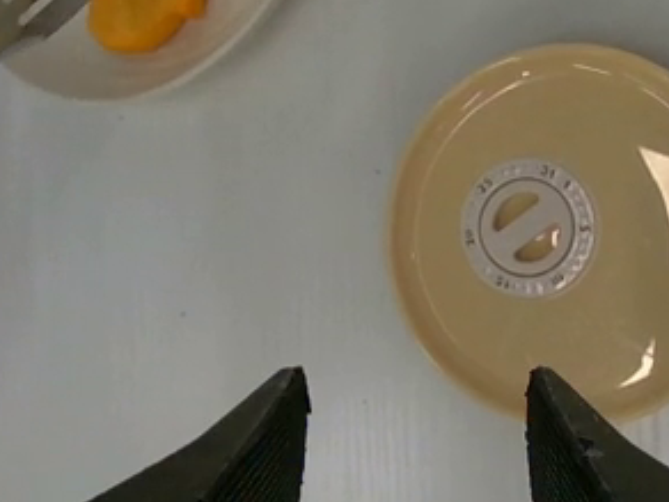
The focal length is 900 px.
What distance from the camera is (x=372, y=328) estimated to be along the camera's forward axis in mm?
314

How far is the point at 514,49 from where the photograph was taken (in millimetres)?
283

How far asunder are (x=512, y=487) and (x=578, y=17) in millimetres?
152

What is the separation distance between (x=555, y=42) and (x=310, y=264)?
116 mm

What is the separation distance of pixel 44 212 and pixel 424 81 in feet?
0.605

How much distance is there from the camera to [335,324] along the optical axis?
1.056 ft

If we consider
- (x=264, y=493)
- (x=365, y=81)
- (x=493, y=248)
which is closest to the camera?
(x=264, y=493)

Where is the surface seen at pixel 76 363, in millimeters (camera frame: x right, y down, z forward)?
(-107, 47, 389)

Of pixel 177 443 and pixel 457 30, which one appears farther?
pixel 177 443

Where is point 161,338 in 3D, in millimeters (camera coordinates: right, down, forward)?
(-67, 35, 364)

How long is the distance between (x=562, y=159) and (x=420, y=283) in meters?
0.061

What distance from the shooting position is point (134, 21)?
1.119ft

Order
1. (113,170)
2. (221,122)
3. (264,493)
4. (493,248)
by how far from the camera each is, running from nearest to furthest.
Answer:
(264,493), (493,248), (221,122), (113,170)

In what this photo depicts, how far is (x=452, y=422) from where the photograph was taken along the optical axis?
0.299 meters

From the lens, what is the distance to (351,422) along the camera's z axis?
1.050 ft

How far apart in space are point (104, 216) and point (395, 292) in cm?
13.7

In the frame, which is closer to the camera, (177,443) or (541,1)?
(541,1)

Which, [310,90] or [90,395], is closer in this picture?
[310,90]

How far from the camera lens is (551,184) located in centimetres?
26.7

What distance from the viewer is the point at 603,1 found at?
26.8cm

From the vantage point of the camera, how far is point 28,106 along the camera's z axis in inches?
15.67

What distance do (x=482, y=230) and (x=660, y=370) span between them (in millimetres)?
69

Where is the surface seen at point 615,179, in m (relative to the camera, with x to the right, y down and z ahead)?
(0.083, -0.021, 0.257)
